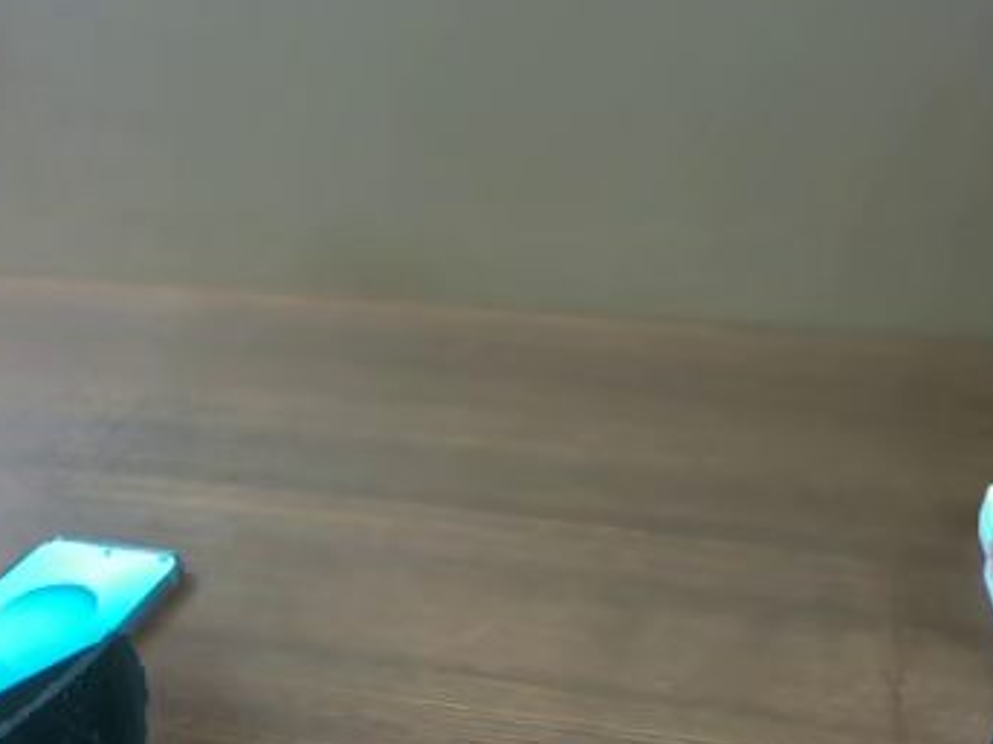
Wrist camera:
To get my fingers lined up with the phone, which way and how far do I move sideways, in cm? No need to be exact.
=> left: 21
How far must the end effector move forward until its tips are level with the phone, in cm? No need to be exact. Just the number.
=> 23
